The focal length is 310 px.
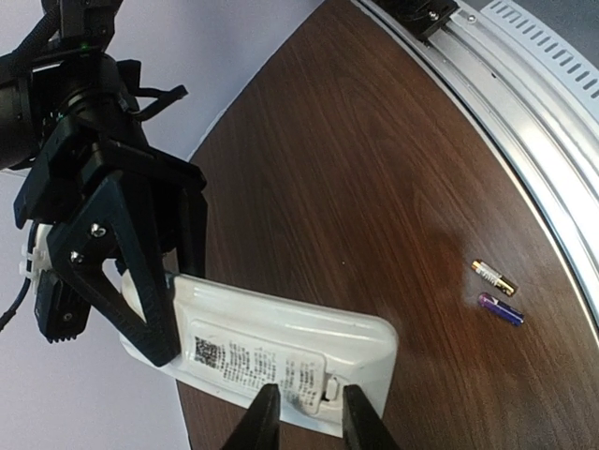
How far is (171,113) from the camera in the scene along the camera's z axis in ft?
2.064

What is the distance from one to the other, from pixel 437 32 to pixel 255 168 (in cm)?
33.6

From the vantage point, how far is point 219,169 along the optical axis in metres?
0.580

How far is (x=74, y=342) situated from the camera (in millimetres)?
507

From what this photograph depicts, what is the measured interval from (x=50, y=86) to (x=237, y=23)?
459mm

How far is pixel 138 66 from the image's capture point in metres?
0.190

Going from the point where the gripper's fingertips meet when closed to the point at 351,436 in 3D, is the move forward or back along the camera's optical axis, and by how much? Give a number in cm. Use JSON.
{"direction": "back", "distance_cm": 2.1}

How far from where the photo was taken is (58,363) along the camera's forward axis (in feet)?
1.514

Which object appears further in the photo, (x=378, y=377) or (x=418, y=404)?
(x=418, y=404)

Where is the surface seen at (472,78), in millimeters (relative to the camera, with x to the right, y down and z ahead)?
(168, -159, 265)

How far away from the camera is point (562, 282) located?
0.191 m

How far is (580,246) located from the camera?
0.603ft

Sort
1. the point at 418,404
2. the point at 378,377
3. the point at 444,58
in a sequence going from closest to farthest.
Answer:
the point at 378,377 < the point at 418,404 < the point at 444,58

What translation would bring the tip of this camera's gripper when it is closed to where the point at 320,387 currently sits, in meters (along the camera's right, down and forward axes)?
(0.003, -0.001, 0.005)

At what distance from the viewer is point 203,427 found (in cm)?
50.1

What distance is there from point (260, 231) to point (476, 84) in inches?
13.46

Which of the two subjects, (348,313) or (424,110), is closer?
(348,313)

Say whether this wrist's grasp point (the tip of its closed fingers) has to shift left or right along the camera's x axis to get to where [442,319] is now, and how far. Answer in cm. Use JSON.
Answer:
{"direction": "right", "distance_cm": 12.0}

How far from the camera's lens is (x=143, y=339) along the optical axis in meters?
0.115

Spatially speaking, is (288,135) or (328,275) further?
(288,135)

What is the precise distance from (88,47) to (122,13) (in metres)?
0.423

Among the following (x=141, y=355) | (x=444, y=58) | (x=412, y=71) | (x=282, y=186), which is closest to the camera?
(x=141, y=355)

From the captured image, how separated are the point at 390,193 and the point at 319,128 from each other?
150mm

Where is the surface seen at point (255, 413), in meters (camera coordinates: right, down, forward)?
(-0.014, 0.047, 0.073)

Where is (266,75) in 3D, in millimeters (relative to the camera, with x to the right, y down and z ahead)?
(-76, -292, 527)

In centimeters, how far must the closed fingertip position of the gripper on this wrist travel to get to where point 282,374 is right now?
1.4

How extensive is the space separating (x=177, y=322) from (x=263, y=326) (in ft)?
0.131
